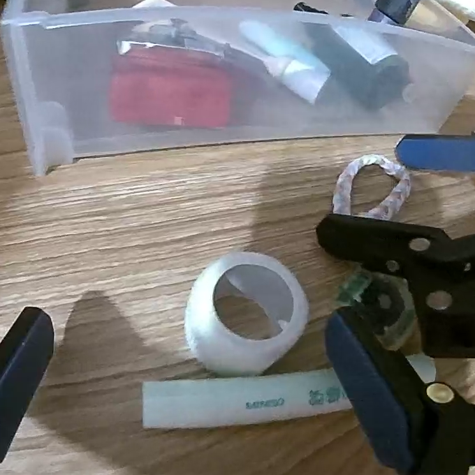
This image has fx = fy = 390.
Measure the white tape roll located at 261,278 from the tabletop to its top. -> 2.5 centimeters
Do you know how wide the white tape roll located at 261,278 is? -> 4.1 centimeters
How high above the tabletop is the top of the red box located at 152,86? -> 5.6 centimeters
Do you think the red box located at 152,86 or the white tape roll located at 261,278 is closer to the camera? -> the white tape roll
